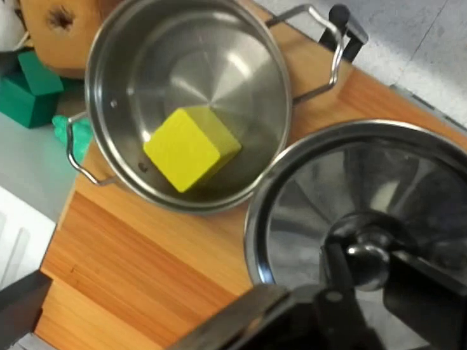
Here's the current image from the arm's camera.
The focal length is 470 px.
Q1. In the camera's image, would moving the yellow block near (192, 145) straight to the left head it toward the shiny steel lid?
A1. no

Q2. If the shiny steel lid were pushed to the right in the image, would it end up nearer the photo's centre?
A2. no

